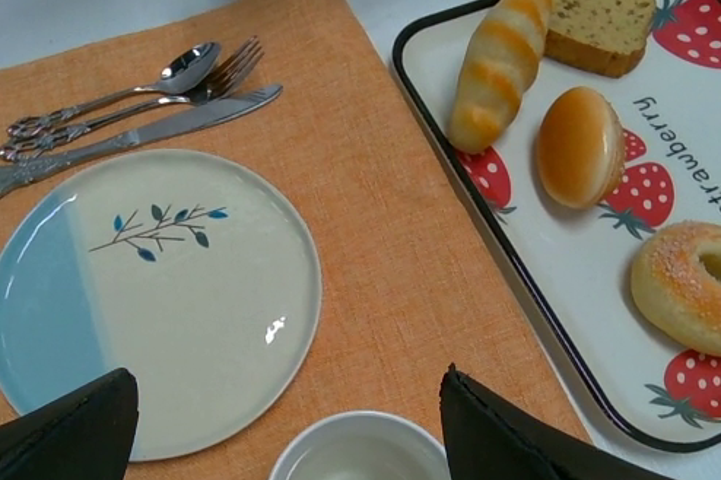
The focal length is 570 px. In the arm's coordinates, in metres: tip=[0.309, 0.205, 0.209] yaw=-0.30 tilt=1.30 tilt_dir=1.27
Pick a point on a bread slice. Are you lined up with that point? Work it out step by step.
Bread slice: pixel (602, 5)
Going straight down, the gripper lands at: (295, 451)
Gap right in the image: about 0.221 m
Gap up in the image: about 0.345 m
Image right, in the arm's axes = (cos(yaw), sin(yaw)) = (cos(-0.30), sin(-0.30)) = (0.955, -0.296)
Image up, in the arm's axes = (-sin(yaw), cos(yaw)) = (0.296, 0.955)
Move = gap right * image right + gap up * image up = 0.221 * (0.955, -0.296) + 0.345 * (0.296, 0.955) = (0.313, 0.264) m
New position = tip + move = (0.309, 0.205) + (0.313, 0.264) = (0.622, 0.469) m
Length of the move = sqrt(0.313^2 + 0.264^2) = 0.409 m
Lined up (within 0.02 m)? 0.409 >= 0.02, so no
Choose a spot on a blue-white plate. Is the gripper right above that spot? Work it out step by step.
Blue-white plate: pixel (168, 267)
Going straight down, the gripper lands at: (295, 451)
Gap right in the image: about -0.086 m
Gap up in the image: about 0.133 m
Image right, in the arm's axes = (cos(yaw), sin(yaw)) = (cos(-0.30), sin(-0.30)) = (0.955, -0.296)
Image up, in the arm's axes = (-sin(yaw), cos(yaw)) = (0.296, 0.955)
Move = gap right * image right + gap up * image up = -0.086 * (0.955, -0.296) + 0.133 * (0.296, 0.955) = (-0.043, 0.152) m
New position = tip + move = (0.309, 0.205) + (-0.043, 0.152) = (0.266, 0.357) m
Length of the move = sqrt((-0.043)^2 + 0.152^2) = 0.158 m
Lined up (within 0.02 m)? 0.158 >= 0.02, so no
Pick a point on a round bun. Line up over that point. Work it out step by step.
Round bun: pixel (580, 140)
Going straight down, the gripper lands at: (295, 451)
Gap right in the image: about 0.175 m
Gap up in the image: about 0.208 m
Image right, in the arm's axes = (cos(yaw), sin(yaw)) = (cos(-0.30), sin(-0.30)) = (0.955, -0.296)
Image up, in the arm's axes = (-sin(yaw), cos(yaw)) = (0.296, 0.955)
Move = gap right * image right + gap up * image up = 0.175 * (0.955, -0.296) + 0.208 * (0.296, 0.955) = (0.229, 0.147) m
New position = tip + move = (0.309, 0.205) + (0.229, 0.147) = (0.538, 0.352) m
Length of the move = sqrt(0.229^2 + 0.147^2) = 0.272 m
Lined up to begin with (within 0.02 m)? 0.272 >= 0.02, so no
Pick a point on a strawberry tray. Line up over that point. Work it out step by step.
Strawberry tray: pixel (699, 118)
Going straight down, the gripper lands at: (295, 451)
Gap right in the image: about 0.291 m
Gap up in the image: about 0.263 m
Image right, in the arm's axes = (cos(yaw), sin(yaw)) = (cos(-0.30), sin(-0.30)) = (0.955, -0.296)
Image up, in the arm's axes = (-sin(yaw), cos(yaw)) = (0.296, 0.955)
Move = gap right * image right + gap up * image up = 0.291 * (0.955, -0.296) + 0.263 * (0.296, 0.955) = (0.356, 0.165) m
New position = tip + move = (0.309, 0.205) + (0.356, 0.165) = (0.665, 0.370) m
Length of the move = sqrt(0.356^2 + 0.165^2) = 0.392 m
Lined up to begin with (within 0.02 m)? 0.392 >= 0.02, so no
